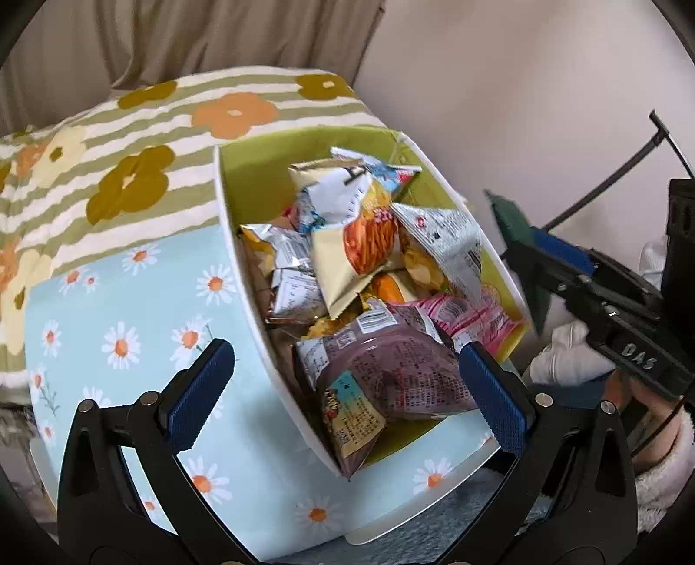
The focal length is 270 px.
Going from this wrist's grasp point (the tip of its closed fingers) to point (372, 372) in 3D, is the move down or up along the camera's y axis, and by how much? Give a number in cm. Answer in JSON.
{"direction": "down", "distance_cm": 2.8}

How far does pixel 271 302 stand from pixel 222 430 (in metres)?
0.161

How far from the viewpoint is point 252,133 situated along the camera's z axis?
2.280 feet

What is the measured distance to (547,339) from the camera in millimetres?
554

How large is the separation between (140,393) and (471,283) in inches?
14.45

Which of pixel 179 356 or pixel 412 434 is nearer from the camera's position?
pixel 412 434

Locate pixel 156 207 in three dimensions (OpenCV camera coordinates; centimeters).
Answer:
(-45.3, -14.2, 50.7)

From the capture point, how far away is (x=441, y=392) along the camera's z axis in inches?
5.47

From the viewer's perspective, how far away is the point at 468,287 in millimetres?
219

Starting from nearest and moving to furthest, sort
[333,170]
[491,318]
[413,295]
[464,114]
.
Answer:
[333,170]
[491,318]
[413,295]
[464,114]

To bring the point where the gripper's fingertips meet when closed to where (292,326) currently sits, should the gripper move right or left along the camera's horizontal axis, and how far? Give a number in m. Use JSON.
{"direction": "left", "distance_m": 0.047}

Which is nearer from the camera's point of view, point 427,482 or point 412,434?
point 412,434

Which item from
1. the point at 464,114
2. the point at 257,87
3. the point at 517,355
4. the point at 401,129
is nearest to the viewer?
the point at 517,355

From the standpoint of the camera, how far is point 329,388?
0.160 m

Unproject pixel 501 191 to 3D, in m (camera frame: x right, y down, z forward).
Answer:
(0.477, -0.235, 0.704)

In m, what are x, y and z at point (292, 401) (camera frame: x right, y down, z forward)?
(-0.034, 0.084, 0.150)

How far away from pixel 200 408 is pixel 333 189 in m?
0.171

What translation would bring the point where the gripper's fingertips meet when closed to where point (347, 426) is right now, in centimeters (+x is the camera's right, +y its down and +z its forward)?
(0.1, 5.9, 0.7)

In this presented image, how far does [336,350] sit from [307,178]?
125 millimetres

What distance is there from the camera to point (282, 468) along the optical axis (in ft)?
0.725

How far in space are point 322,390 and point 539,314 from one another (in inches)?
5.75

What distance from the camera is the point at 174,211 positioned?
0.520 m

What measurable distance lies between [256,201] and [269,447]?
28.5cm

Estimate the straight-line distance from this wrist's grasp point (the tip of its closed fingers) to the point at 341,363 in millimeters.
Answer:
43

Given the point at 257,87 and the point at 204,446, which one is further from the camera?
the point at 257,87

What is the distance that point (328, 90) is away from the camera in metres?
0.898

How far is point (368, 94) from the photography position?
1113mm
